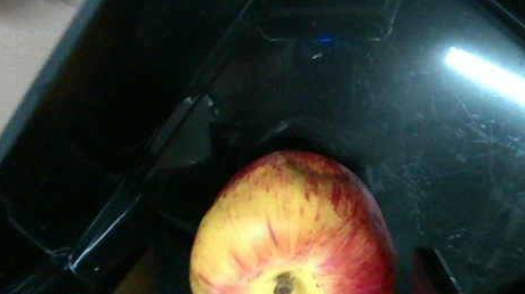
Which way is the apple from the hand, and how far along each of the hand's axes? I need it in millimetres.

right: 4; up: 18; back: 30

